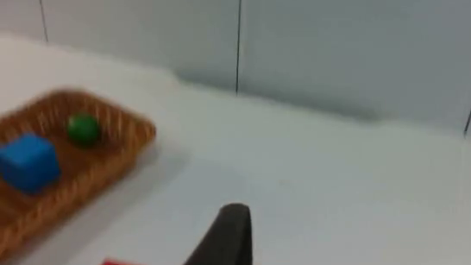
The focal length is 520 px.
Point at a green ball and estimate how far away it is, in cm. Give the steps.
Location: (83, 126)
Opposite edges: (83, 114), (83, 145)
Span in the image = 145 - 114 = 31 px
True span ≈ 4.4 cm
Depth = focal length × true span / span in the image = 520 × 4.4 / 31 = 73.8 cm
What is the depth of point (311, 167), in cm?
76.0
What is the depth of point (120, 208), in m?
0.66
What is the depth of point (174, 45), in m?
0.95
